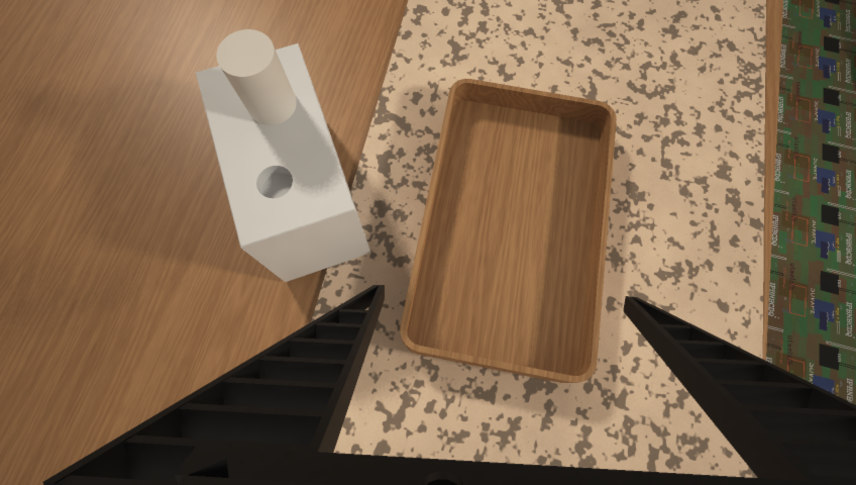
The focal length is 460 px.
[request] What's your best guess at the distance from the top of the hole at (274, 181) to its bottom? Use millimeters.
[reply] 8 mm.
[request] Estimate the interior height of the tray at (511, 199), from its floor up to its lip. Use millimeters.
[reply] 18 mm.
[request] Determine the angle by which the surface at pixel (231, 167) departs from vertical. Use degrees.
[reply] 90 deg.
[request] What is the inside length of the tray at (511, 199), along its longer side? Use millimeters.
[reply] 160 mm.
